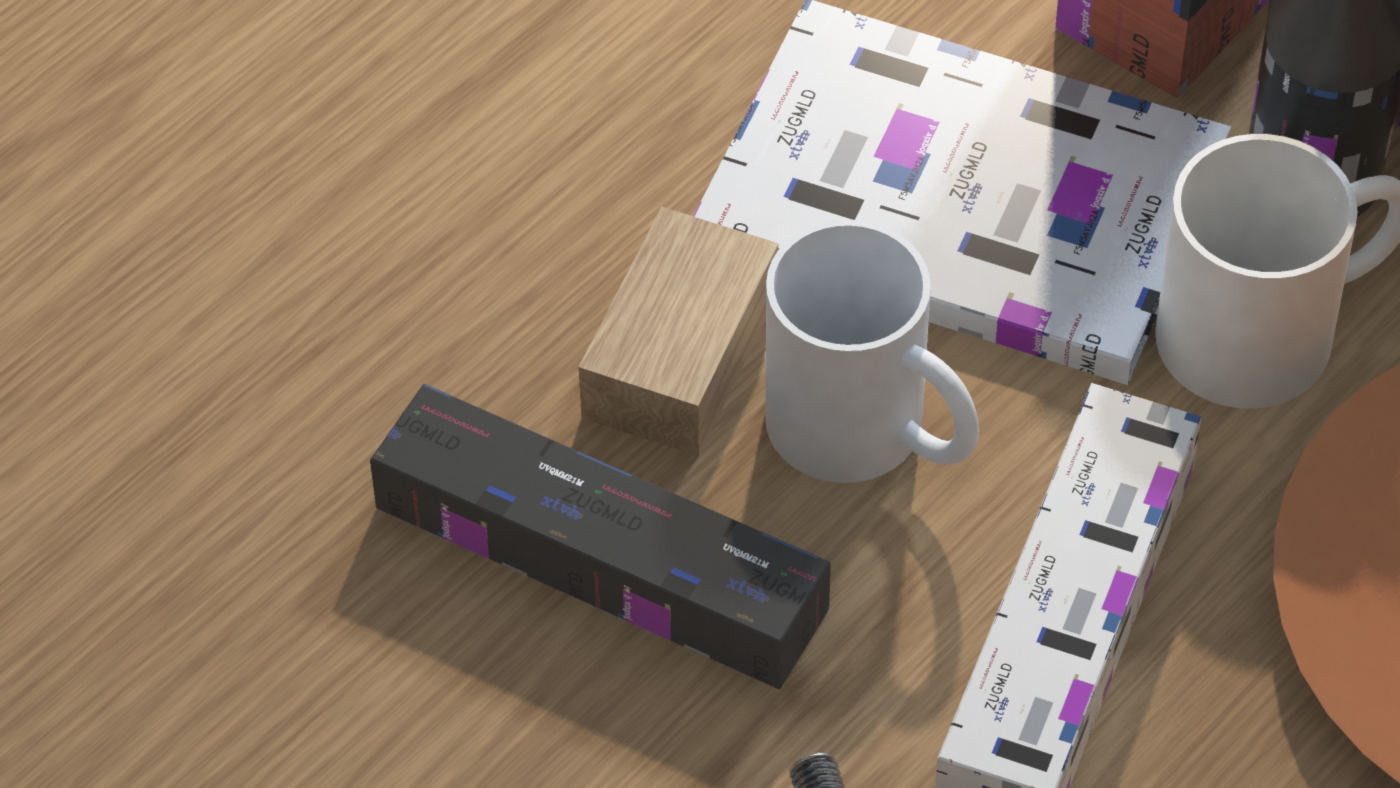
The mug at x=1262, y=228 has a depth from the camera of 1.78 metres.
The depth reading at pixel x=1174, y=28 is 1.83 metres.
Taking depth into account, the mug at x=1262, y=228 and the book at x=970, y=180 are 0.13 metres apart.
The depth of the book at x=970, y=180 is 1.81 metres.
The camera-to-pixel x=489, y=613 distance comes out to 1.71 metres.
